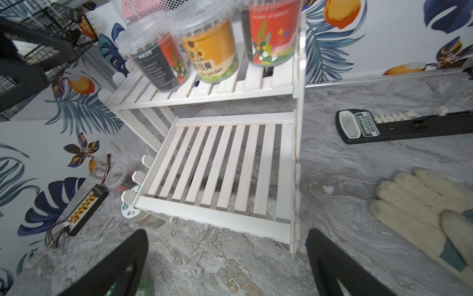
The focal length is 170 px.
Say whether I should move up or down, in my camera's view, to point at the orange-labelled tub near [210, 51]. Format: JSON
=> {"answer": "up"}
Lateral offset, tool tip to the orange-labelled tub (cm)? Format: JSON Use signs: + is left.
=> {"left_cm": 2.2}
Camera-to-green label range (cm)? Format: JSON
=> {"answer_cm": 39.5}
